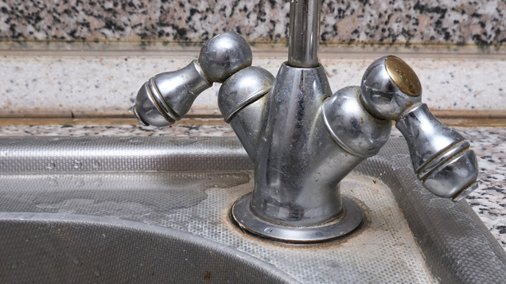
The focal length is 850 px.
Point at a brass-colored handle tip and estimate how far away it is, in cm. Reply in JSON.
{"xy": [403, 75], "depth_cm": 31.6}
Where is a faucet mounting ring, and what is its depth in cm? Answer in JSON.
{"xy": [297, 233], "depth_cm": 36.4}
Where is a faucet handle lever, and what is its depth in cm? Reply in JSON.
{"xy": [419, 129], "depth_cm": 31.7}
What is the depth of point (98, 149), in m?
0.430
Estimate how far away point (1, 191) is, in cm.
41.5
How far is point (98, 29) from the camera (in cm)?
47.0
